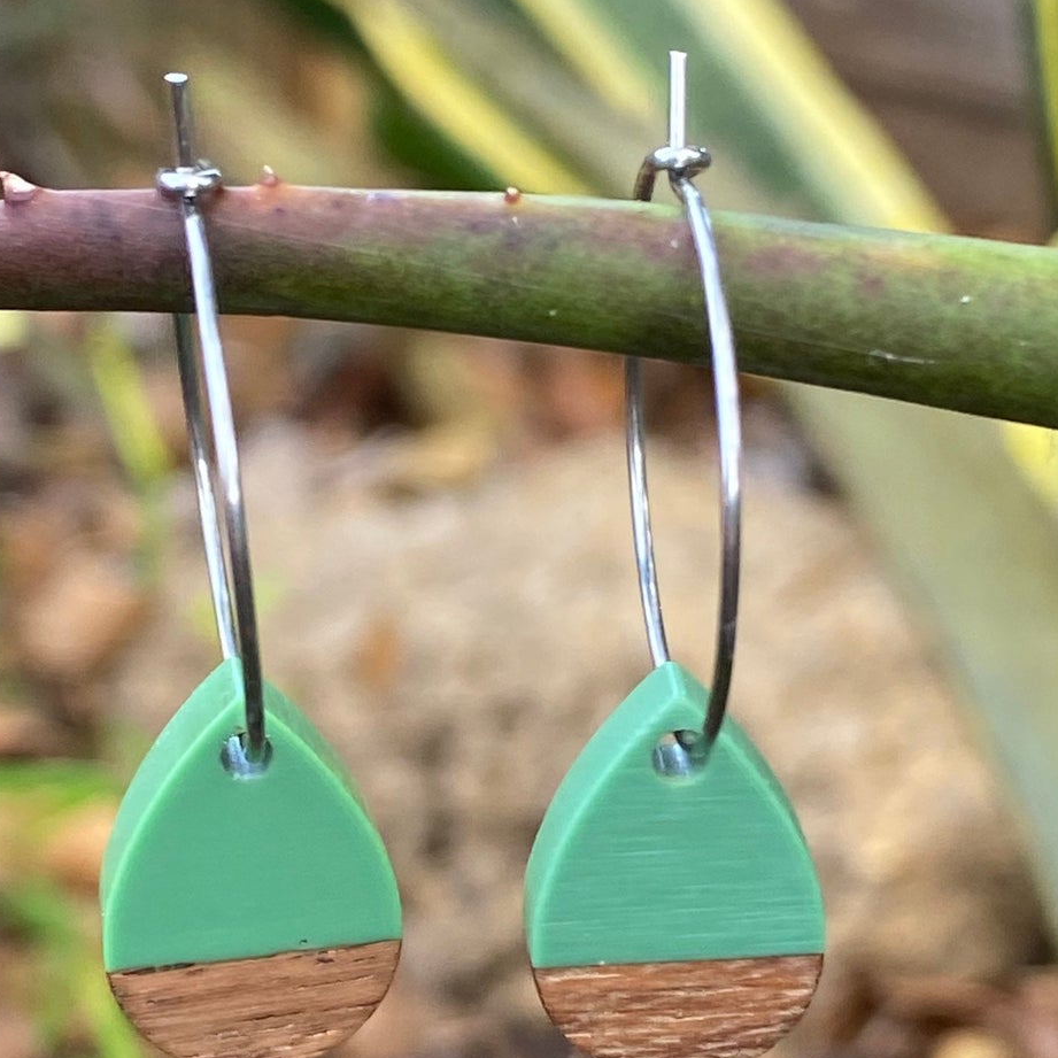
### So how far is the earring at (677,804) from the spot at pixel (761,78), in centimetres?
24.9

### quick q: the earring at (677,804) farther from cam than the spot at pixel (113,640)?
no

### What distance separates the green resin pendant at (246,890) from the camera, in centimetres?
14.2

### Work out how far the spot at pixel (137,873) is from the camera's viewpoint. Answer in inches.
5.5

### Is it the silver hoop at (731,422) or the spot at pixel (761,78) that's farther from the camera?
spot at pixel (761,78)

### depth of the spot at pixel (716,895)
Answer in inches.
5.7

